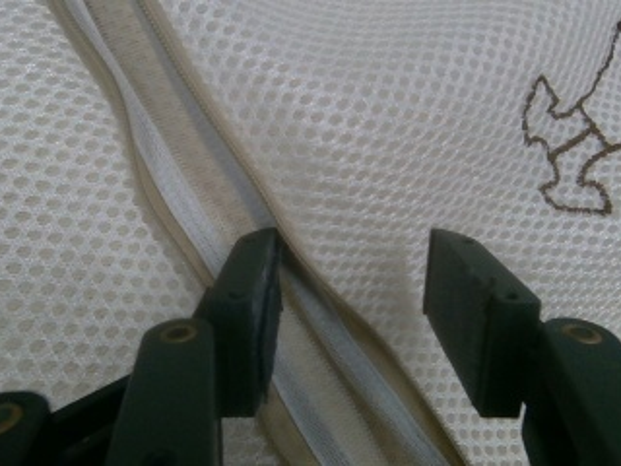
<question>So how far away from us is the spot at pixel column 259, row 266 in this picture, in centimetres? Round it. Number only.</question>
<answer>8</answer>
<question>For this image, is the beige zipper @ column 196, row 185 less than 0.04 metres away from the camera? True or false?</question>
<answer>false</answer>
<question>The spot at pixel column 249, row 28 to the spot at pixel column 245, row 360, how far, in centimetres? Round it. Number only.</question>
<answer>8</answer>
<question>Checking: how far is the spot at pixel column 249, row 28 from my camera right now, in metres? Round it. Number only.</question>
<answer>0.10</answer>
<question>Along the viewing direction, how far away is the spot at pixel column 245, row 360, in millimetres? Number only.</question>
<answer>67</answer>
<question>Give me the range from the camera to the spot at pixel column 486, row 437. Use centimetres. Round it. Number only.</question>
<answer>10</answer>
